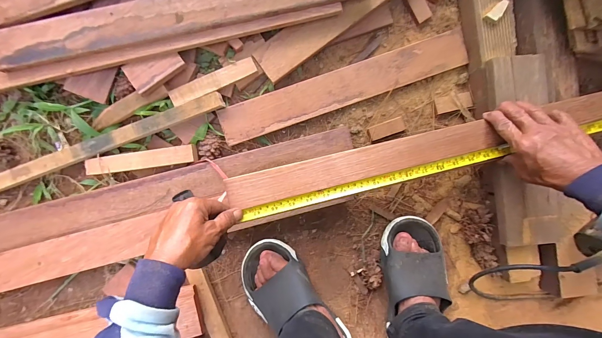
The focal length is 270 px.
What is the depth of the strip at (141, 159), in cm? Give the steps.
Endpoints: (85, 168), (197, 152)
Actual size ≈ 19.7 cm
Size in the image = √((197 - 85)² + (168 - 152)²) = 113 px
Depth = focal length · actual size / size in the image = 270 · 19.7 / 113 = 47.1 cm
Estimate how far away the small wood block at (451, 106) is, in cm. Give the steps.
Endpoints: (434, 106), (471, 98)
Actual size ≈ 6.9 cm
Size in the image = √((471 - 434)² + (106 - 98)²) = 38 px
Depth = focal length · actual size / size in the image = 270 · 6.9 / 38 = 49.0 cm
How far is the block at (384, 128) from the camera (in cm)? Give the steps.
Endpoints: (368, 135), (404, 122)
Actual size ≈ 6.9 cm
Size in the image = √((404 - 368)² + (135 - 122)²) = 38 px
Depth = focal length · actual size / size in the image = 270 · 6.9 / 38 = 49.0 cm
